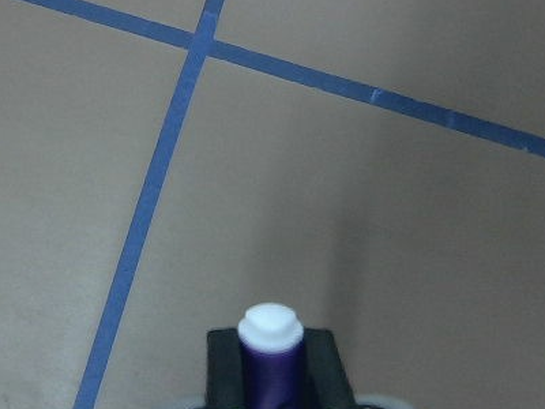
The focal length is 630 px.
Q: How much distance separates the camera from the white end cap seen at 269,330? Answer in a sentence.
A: The white end cap seen at 269,330 appears at a camera distance of 0.145m.
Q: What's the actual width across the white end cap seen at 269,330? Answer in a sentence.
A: The white end cap seen at 269,330 has a width of 0.015m.
